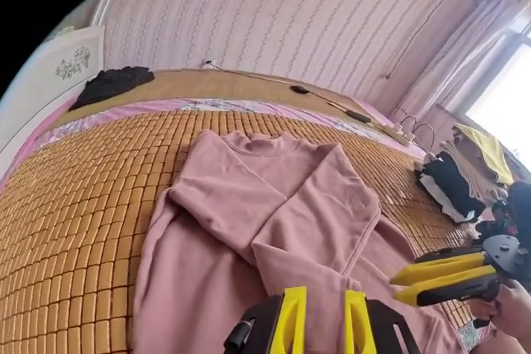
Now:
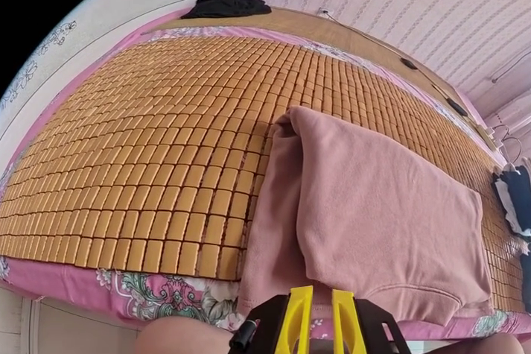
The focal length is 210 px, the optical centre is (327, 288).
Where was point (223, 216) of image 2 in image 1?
out of view
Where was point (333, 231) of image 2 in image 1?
out of view
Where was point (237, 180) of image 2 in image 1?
[112, 333]
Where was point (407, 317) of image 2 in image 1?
out of view
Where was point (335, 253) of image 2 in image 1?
out of view
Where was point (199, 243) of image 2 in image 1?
out of view
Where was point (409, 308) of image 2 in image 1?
out of view
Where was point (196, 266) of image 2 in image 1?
out of view
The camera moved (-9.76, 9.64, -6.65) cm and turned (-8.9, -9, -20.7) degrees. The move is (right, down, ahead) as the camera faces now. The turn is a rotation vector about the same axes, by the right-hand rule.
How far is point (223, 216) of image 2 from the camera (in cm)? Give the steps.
In image 1: out of view, so can't triangulate
Estimated depth ~ 26.1 cm
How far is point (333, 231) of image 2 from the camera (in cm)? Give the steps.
In image 1: out of view, so can't triangulate
Estimated depth ~ 27.1 cm
